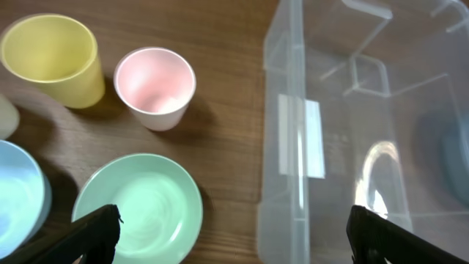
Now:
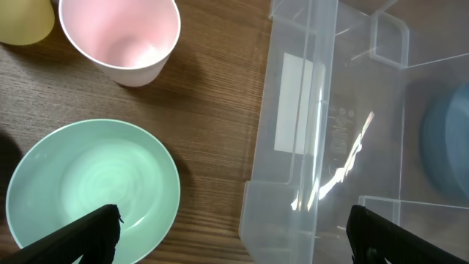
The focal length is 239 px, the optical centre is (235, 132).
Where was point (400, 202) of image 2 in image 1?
[410, 217]
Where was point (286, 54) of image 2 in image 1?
[280, 95]
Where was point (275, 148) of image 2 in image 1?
[280, 173]
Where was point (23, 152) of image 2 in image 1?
[79, 187]
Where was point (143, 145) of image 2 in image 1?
[171, 175]
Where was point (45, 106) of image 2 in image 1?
[96, 151]
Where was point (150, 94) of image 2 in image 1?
[174, 136]
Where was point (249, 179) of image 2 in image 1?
[260, 201]
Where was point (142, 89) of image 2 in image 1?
[168, 132]
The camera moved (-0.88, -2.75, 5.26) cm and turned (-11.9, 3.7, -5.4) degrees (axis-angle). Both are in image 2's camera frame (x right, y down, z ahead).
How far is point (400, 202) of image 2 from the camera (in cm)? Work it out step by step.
Same point in image 1: (410, 217)
Lens distortion: small
With the camera's turn undone = (410, 217) rotated by (11.9, -3.7, 5.4) degrees = (373, 176)
Disparity in x = 373 - 400 = -27 px
Pixels from centre = 373 - 235 = 138 px
Depth = (focal length * move right - pixels from centre * move ahead) / disparity = (239 * (-0.88) - 138 * 5.26) / (-27) = (-210.32 - 725.88) / (-27) = -936.2 / (-27) = 34.7 cm
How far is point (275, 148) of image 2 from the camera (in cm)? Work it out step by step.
Same point in image 1: (280, 173)
Lens distortion: small
With the camera's turn undone = (280, 173) rotated by (11.9, -3.7, 5.4) degrees = (262, 126)
Disparity in y = 126 - 148 = -22 px
Pixels from centre = 126 - 132 = -6 px
Depth = (focal length * move down - pixels from centre * move ahead) / disparity = (239 * (-2.75) - (-6) * 5.26) / (-22) = (-657.25 - (-31.56)) / (-22) = -625.69 / (-22) = 28.4 cm
